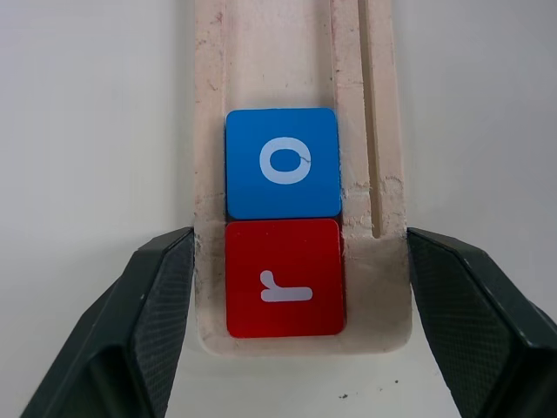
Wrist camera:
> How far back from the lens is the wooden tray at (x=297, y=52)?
Roughly 110 mm.
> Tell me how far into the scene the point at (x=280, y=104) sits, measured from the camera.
Roughly 107 mm.
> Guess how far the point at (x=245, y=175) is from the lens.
Roughly 96 mm.
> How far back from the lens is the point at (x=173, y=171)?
Roughly 111 mm.
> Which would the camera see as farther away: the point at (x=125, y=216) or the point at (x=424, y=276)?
The point at (x=125, y=216).
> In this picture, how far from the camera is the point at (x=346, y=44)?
Roughly 103 mm.
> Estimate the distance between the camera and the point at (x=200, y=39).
Roughly 106 mm.
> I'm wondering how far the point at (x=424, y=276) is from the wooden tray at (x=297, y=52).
Roughly 78 mm.
